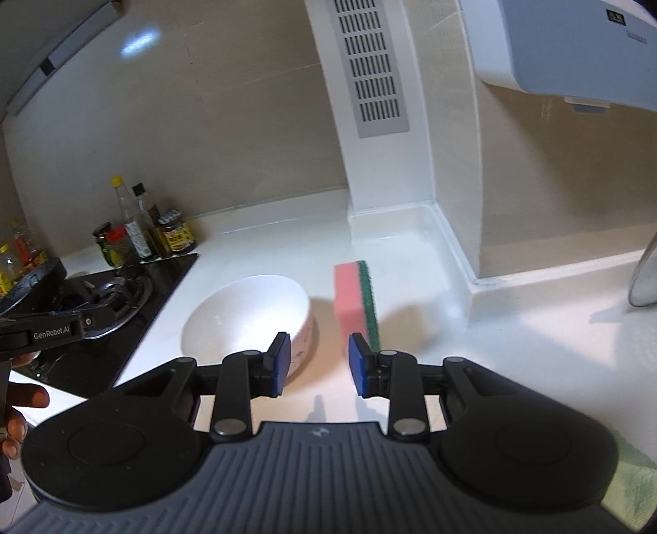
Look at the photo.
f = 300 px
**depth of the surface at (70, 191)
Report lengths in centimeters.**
around 72.5 cm

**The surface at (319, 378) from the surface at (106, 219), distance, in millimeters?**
around 829 mm

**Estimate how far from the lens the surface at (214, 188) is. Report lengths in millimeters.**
around 688 mm

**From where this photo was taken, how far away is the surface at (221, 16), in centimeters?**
around 45.8 cm

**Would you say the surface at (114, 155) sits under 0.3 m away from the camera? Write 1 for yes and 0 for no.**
0

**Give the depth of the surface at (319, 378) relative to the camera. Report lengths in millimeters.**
around 327 mm

